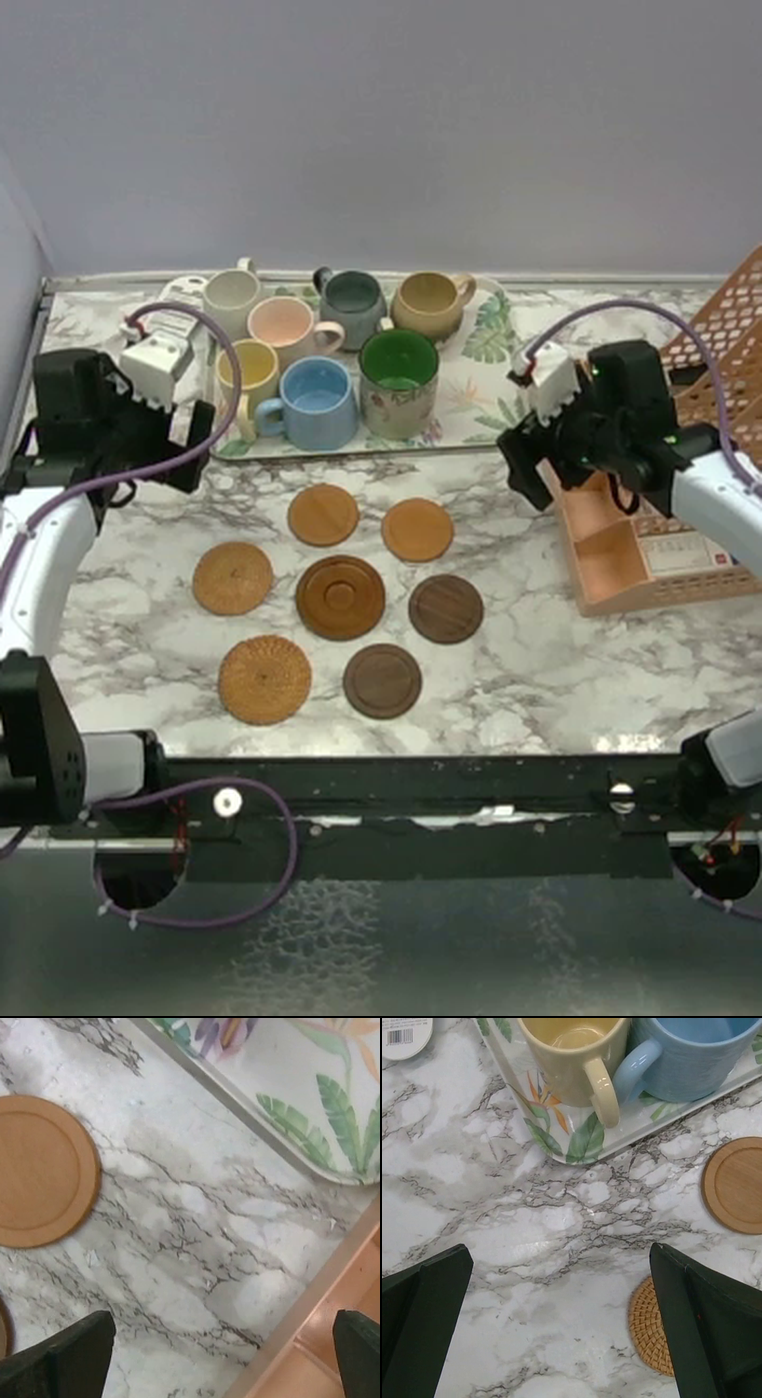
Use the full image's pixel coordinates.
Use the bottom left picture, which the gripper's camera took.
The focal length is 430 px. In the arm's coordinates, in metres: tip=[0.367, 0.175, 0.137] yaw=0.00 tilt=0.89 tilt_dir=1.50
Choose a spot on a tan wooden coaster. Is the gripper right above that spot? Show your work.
Tan wooden coaster: pixel (19, 1169)
Spot straight below the gripper: (213, 1296)
Gap right in the image ≈ -0.114 m
Gap up in the image ≈ 0.076 m
Image right, in the arm's axes = (cos(yaw), sin(yaw)) = (cos(0.00), sin(0.00)) = (1.000, 0.000)
Image up, in the arm's axes = (-sin(yaw), cos(yaw)) = (0.000, 1.000)
Move = gap right · image right + gap up · image up = -0.114 · (1.000, 0.000) + 0.076 · (0.000, 1.000) = (-0.114, 0.076) m
Target = tip + move = (0.367, 0.175) + (-0.114, 0.076) = (0.253, 0.251) m
Distance to move = √((-0.114)² + 0.076²) = 0.137 m
Lined up (within 0.02 m)? 0.137 ≥ 0.02, so no
